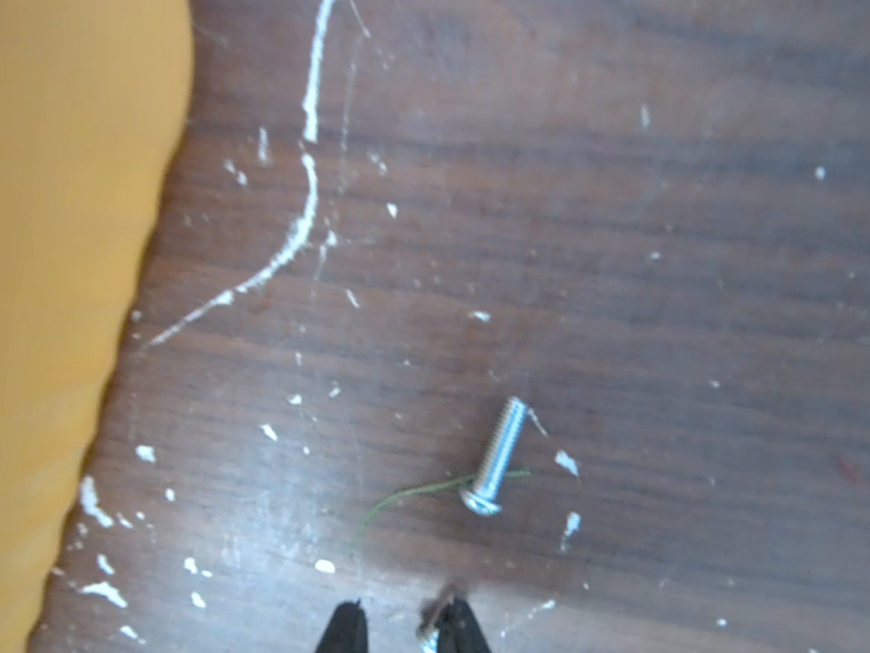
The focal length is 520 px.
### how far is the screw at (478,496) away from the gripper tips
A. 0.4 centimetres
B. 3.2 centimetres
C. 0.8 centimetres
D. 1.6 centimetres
B. 3.2 centimetres

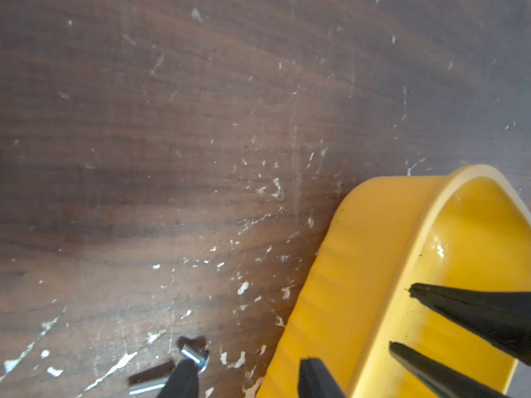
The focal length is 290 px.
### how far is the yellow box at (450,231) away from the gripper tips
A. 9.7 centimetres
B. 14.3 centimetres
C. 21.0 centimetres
C. 21.0 centimetres

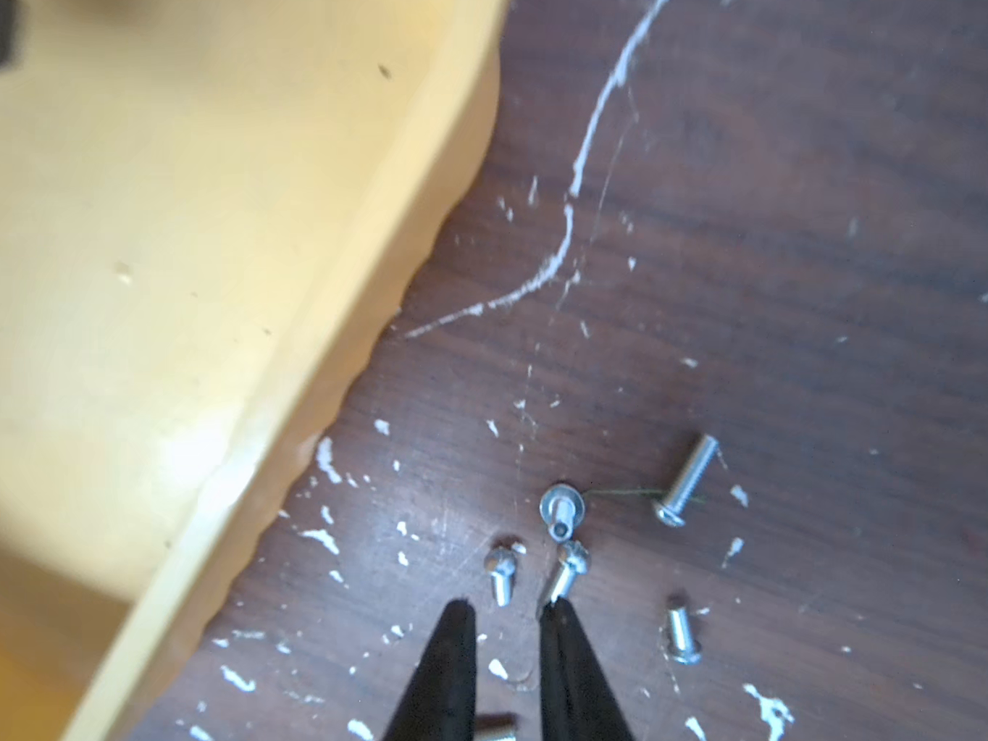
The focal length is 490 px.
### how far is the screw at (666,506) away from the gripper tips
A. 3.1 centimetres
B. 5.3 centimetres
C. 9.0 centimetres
B. 5.3 centimetres

